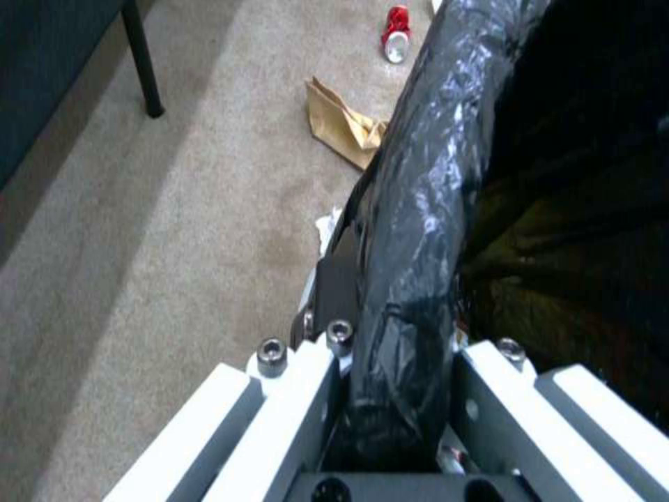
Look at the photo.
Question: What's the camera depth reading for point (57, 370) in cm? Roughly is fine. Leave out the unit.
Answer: 41

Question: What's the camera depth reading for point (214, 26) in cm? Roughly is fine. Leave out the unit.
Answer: 72

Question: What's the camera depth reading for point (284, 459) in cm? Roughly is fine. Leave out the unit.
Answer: 7

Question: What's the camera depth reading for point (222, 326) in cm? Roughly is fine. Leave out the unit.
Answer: 47

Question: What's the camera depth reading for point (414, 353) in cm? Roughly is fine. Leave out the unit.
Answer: 8

